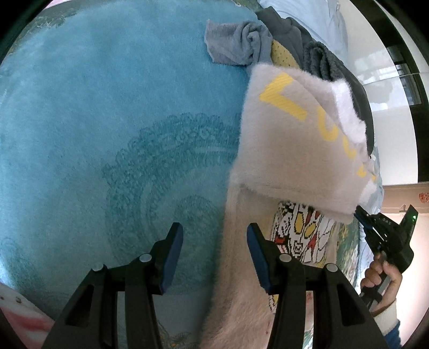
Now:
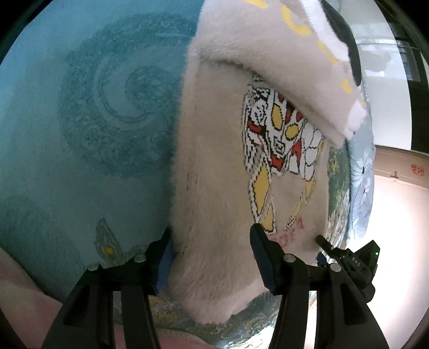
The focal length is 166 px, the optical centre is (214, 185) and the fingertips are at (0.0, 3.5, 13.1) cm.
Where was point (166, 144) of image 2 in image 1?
[209, 268]
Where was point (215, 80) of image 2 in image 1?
[251, 207]
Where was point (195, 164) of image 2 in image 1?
[231, 278]
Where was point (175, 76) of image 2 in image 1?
[217, 206]
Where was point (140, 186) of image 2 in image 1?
[188, 298]
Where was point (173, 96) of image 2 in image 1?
[215, 226]
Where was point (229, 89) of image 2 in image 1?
[262, 214]
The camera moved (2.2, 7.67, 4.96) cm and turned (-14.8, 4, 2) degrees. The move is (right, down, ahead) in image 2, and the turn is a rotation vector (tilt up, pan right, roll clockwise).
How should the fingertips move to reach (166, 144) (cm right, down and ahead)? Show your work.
Same point in image 1: (209, 268)
Lens distortion: too large to triangulate
Estimated depth ~ 12.2 cm
Right of the camera ~ -3.7 cm
Down from the camera ~ -3.2 cm
From the fingertips = (right, down, depth) - fingertips = (-3.7, -3.2, 12.2) - (0.0, 3.5, 13.1) = (-3.7, -6.7, -0.9) cm
Between the fingers? no
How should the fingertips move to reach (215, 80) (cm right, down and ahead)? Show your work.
Same point in image 1: (251, 207)
Lens distortion: too large to triangulate
Estimated depth ~ 13.3 cm
Right of the camera ~ 0.1 cm
Down from the camera ~ -9.8 cm
From the fingertips = (right, down, depth) - fingertips = (0.1, -9.8, 13.3) - (0.0, 3.5, 13.1) = (0.1, -13.3, 0.2) cm
Between the fingers? no
